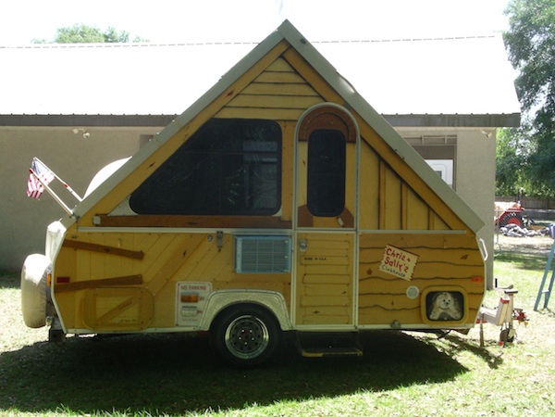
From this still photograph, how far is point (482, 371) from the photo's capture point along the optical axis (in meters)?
5.86

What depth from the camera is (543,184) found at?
2480cm

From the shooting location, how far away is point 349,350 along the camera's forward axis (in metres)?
5.71

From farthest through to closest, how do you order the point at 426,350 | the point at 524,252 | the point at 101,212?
the point at 524,252
the point at 426,350
the point at 101,212

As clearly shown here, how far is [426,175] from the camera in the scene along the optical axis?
5633 millimetres

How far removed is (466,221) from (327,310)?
156 cm

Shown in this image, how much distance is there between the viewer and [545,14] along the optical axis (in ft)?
70.1

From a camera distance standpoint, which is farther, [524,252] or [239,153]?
[524,252]

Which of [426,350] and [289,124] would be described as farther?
[426,350]

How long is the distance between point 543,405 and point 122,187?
13.2 feet

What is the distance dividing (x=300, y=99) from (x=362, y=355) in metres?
2.58

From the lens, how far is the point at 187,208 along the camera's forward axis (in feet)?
18.2

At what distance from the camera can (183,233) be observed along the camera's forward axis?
551 cm

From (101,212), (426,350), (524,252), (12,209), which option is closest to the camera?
(101,212)

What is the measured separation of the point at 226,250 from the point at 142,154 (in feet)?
3.78

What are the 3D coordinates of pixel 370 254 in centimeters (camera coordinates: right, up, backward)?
(87, -43, -565)

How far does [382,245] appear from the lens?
568 centimetres

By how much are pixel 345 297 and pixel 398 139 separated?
1559mm

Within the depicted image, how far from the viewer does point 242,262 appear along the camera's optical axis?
552 cm

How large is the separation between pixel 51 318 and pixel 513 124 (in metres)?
7.81

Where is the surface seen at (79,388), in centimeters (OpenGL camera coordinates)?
(-172, -156, -523)

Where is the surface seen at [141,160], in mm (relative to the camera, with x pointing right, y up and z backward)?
(-1218, 425, -5375)
